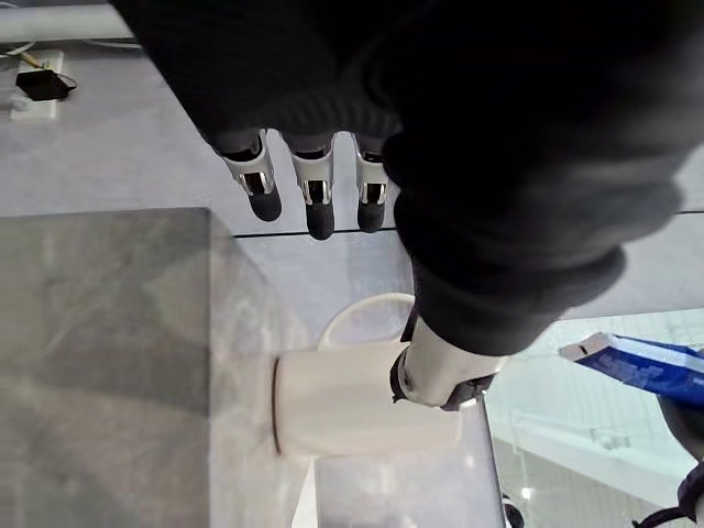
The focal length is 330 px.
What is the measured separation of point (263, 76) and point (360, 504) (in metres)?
0.600

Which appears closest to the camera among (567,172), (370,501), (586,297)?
(567,172)

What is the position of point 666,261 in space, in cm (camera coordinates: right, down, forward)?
(62.7, -3.1, 68.9)

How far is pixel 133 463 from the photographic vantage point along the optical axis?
9.7 centimetres

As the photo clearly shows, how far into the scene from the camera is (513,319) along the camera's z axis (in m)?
0.082

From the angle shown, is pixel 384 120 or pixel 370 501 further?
pixel 370 501

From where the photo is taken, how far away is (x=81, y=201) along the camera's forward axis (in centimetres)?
58.9

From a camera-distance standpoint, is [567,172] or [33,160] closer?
[567,172]

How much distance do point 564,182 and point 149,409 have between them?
0.399 ft

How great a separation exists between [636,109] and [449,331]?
66mm

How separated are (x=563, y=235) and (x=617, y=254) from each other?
0.060 ft

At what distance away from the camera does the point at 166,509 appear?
0.095 meters

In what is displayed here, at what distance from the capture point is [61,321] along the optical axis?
4.07 inches

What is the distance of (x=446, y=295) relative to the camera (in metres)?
0.084

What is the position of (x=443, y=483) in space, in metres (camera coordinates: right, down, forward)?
(0.132, 0.335, 0.542)

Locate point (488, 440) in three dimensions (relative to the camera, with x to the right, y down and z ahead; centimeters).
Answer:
(21.6, 27.9, 57.0)

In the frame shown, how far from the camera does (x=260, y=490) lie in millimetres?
159

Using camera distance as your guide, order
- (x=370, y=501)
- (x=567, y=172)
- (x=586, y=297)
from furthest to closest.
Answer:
(x=370, y=501), (x=586, y=297), (x=567, y=172)

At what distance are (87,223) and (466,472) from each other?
615 mm

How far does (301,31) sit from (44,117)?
2.821 feet

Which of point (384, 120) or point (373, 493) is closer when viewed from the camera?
point (384, 120)

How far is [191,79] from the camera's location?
0.215ft

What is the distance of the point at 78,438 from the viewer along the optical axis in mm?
97
